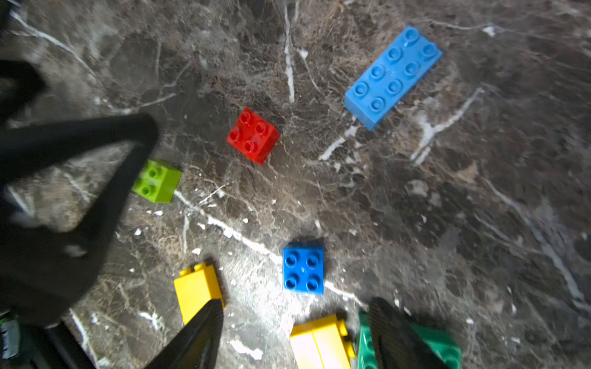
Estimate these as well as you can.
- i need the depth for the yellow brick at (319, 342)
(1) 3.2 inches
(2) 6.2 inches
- 2
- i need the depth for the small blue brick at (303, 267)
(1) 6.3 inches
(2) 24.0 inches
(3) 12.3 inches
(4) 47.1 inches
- 1
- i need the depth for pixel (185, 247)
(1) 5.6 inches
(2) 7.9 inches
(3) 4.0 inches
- 2
